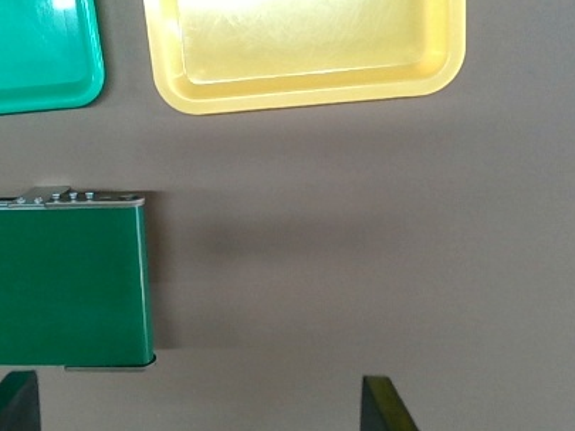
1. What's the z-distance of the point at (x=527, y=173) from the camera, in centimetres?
53 cm.
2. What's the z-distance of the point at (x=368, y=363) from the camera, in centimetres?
58 cm.
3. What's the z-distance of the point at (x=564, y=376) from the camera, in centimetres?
59 cm.
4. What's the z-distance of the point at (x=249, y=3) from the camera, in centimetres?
47 cm.
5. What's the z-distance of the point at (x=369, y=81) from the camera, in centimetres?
48 cm.
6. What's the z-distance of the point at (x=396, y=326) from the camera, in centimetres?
57 cm.
